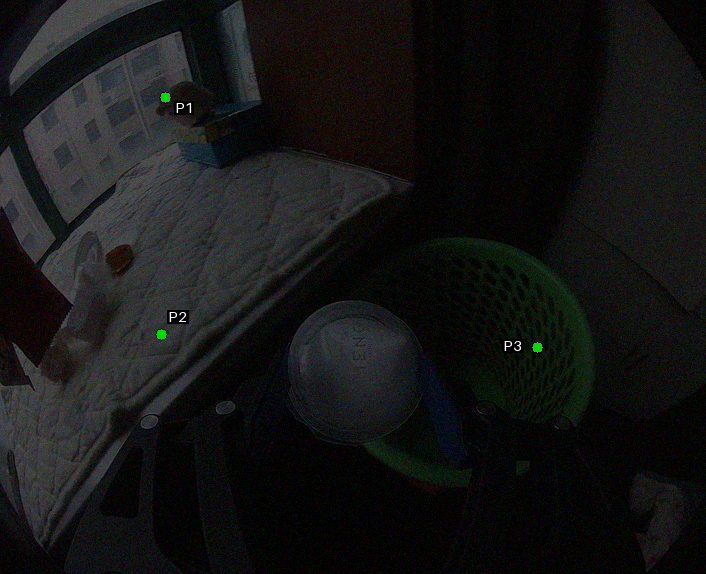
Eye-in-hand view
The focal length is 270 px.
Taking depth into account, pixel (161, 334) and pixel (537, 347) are 0.41 m apart.
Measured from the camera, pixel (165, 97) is 0.28 m away.
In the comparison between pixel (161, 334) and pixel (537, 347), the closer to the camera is pixel (161, 334).
